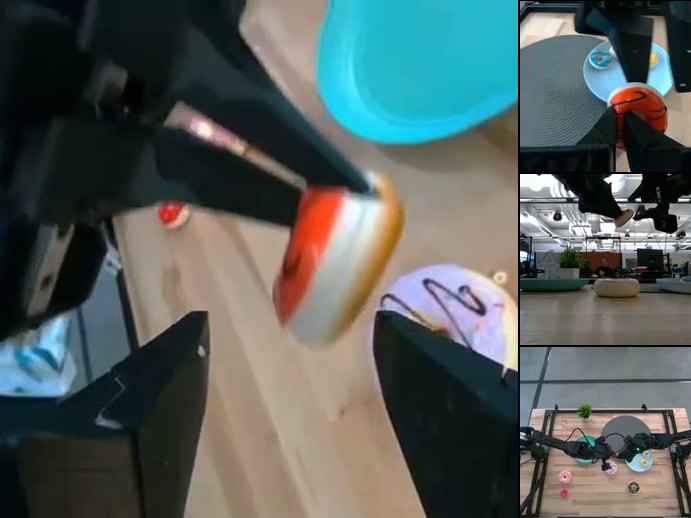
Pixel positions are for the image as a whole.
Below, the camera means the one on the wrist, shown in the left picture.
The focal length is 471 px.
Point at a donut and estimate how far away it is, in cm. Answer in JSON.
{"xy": [337, 267], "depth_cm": 10.5}
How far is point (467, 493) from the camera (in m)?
0.074
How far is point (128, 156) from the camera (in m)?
0.118
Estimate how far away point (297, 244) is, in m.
0.111
